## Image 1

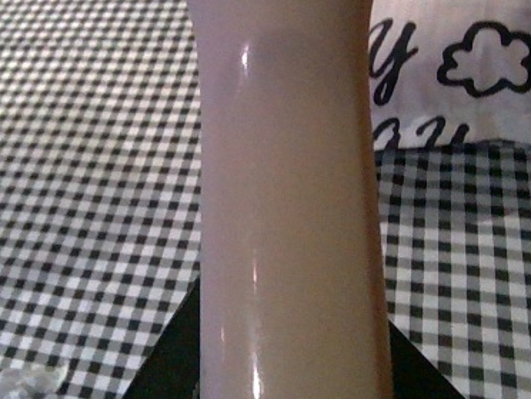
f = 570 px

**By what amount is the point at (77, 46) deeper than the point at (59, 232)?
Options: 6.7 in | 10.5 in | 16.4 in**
6.7 in

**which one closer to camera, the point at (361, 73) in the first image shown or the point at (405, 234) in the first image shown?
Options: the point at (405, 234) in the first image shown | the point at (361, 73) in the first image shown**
the point at (361, 73) in the first image shown

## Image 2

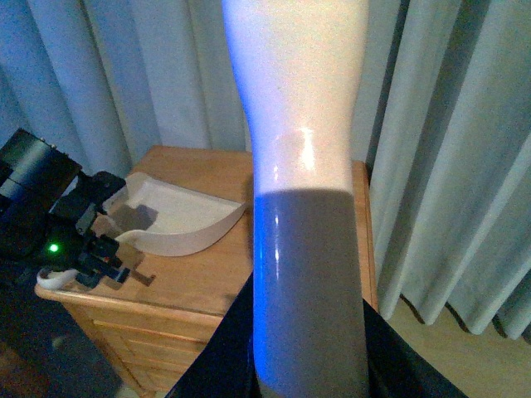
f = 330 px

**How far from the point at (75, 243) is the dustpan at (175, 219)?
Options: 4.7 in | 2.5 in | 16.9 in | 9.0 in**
9.0 in

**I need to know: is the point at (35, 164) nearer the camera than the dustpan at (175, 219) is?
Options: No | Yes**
Yes

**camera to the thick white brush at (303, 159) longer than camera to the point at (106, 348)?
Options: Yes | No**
No

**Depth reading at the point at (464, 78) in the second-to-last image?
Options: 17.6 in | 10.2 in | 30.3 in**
17.6 in

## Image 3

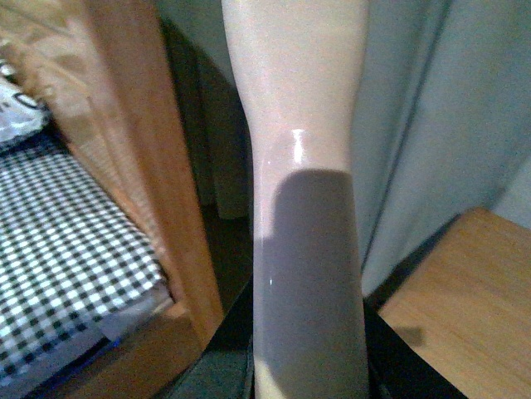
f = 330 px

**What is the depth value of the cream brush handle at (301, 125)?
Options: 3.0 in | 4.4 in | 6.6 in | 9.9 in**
3.0 in

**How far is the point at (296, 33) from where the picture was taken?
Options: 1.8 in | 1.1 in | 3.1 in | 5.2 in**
3.1 in

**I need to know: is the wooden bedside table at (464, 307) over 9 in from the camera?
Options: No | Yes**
Yes

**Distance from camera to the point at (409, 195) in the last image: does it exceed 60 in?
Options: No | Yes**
No

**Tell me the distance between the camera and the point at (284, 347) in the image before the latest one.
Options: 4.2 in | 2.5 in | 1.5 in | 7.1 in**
2.5 in

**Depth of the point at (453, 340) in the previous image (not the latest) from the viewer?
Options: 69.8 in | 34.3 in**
34.3 in

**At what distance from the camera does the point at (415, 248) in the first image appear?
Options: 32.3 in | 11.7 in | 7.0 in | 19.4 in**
19.4 in

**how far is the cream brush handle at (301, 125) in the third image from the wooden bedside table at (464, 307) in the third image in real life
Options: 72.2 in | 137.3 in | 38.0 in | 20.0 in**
20.0 in

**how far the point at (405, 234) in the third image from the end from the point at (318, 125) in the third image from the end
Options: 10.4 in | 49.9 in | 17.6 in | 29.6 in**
17.6 in

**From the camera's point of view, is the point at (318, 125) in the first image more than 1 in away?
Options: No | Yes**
Yes

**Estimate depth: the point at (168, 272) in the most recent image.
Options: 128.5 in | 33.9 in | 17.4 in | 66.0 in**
17.4 in

